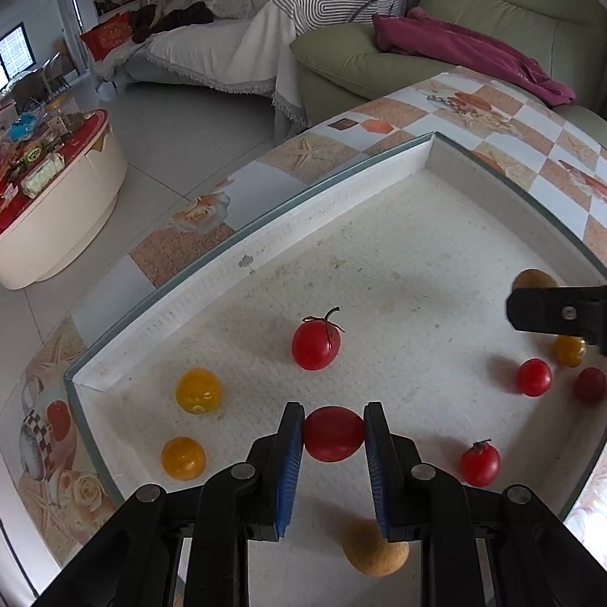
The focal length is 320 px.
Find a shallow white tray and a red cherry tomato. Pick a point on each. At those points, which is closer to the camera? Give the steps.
Shallow white tray: at (418, 240), depth ≈ 19.0 cm
Red cherry tomato: at (332, 429), depth ≈ 10.8 cm
Comparison: 10.8 < 19.0
Answer: red cherry tomato
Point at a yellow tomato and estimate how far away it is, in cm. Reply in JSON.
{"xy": [199, 390], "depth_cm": 12.9}
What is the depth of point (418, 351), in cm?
15.8
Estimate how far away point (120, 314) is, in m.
0.167
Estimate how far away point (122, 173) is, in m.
0.904
